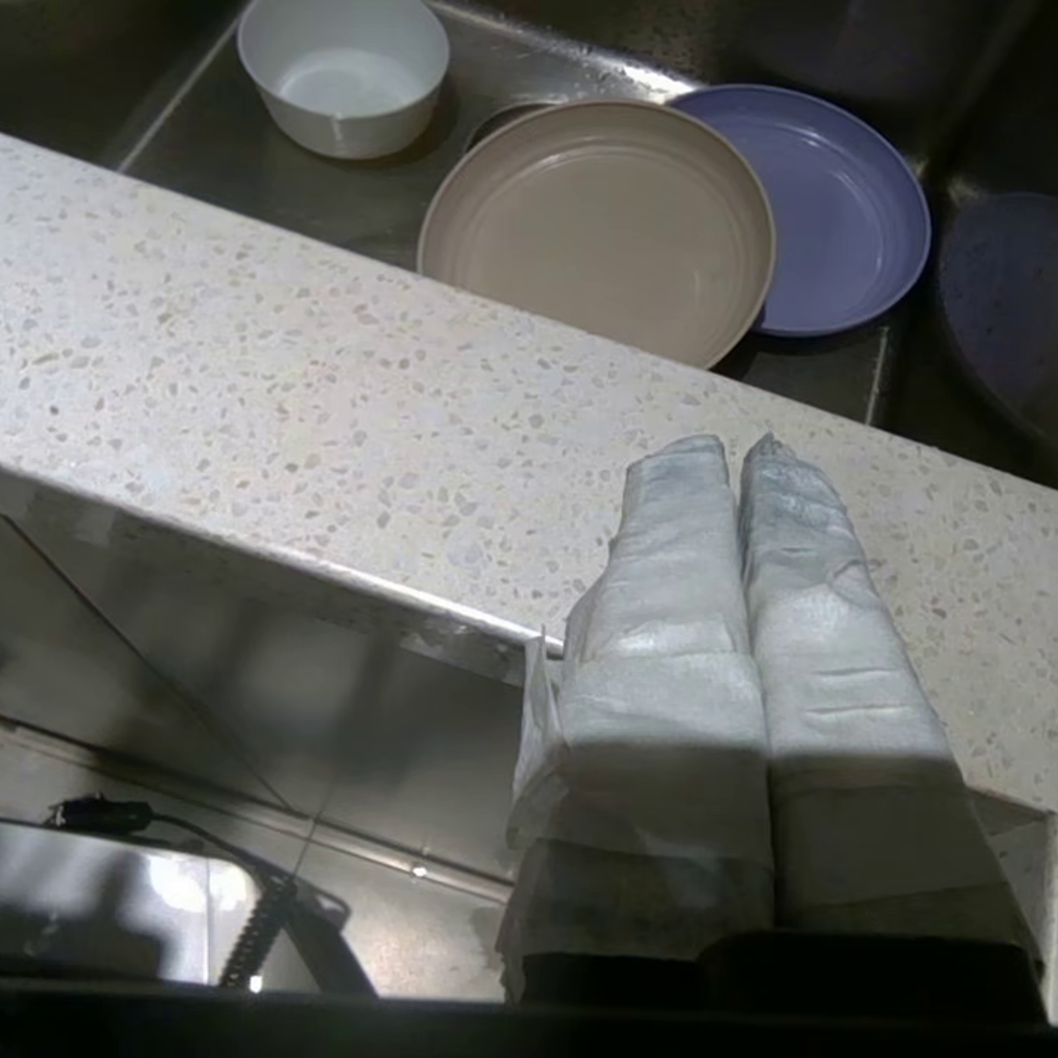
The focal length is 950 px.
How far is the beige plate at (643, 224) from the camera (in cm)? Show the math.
Physical size ≈ 19.8 cm
Endpoints: (460, 163), (771, 268)
Size in pixels = √((771 − 460)² + (268 − 163)²) = 328 px
Depth = focal length × physical size / size in pixels = 950 × 19.8 / 328 = 57.3 cm
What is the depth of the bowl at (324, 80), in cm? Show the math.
Physical size ≈ 11.4 cm
Endpoints: (253, 80), (441, 80)
Size in pixels = 441 − 253 = 188 px
Depth = focal length × physical size / size in pixels = 950 × 11.4 / 188 = 57.6 cm
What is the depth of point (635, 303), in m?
0.54
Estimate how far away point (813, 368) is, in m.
0.58
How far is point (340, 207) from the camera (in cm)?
57.5
